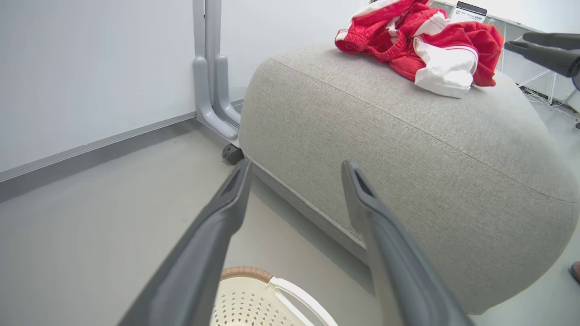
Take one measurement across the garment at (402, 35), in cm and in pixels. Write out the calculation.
Physical size ≈ 24.4 cm
Edge pixels: (353, 16), (493, 71)
Apparent size = √((493 - 353)² + (71 - 16)²) = 150 px
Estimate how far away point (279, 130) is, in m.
0.398
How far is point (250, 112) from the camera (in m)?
0.438
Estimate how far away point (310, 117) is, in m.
0.353
